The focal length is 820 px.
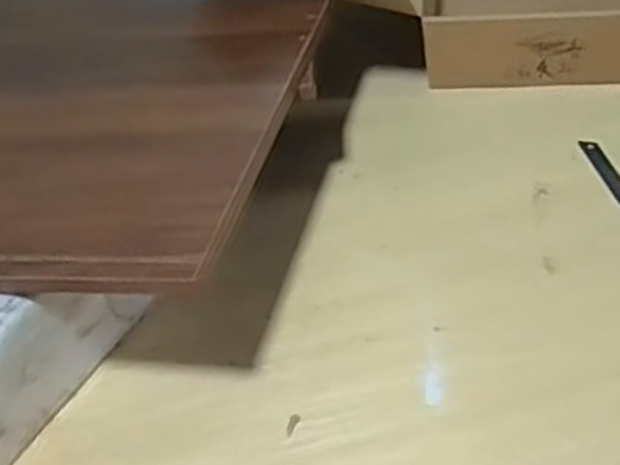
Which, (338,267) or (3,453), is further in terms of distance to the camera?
(338,267)

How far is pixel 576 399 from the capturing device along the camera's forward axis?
1.857 ft

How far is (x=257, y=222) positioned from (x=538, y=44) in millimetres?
333

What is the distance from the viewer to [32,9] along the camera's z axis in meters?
0.893

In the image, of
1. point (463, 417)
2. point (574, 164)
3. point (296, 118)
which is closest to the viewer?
point (463, 417)

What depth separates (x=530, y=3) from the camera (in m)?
0.902

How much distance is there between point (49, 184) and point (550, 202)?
0.402 m

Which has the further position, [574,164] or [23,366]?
[574,164]

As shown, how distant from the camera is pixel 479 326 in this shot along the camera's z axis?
0.632 meters

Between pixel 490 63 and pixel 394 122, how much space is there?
4.59 inches

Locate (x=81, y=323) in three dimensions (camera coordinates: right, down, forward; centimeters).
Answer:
(-16.3, 6.8, 64.7)

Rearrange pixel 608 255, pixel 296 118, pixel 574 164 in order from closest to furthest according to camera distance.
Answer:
1. pixel 608 255
2. pixel 574 164
3. pixel 296 118

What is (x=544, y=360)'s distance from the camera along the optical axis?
0.597 meters

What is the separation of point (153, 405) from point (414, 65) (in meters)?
0.461

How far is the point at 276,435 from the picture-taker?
600 mm

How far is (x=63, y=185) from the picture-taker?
0.644 m

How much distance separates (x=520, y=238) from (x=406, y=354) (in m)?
0.149

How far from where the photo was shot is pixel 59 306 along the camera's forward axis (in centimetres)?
62.4

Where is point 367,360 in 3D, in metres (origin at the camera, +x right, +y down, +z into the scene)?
(0.046, 0.099, 0.634)

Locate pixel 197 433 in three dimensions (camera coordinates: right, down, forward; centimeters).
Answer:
(-7.8, 14.6, 61.8)

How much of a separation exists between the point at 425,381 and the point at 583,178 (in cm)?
25.3

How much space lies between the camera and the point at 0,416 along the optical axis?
61.3 cm

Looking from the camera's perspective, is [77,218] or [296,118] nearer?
[77,218]
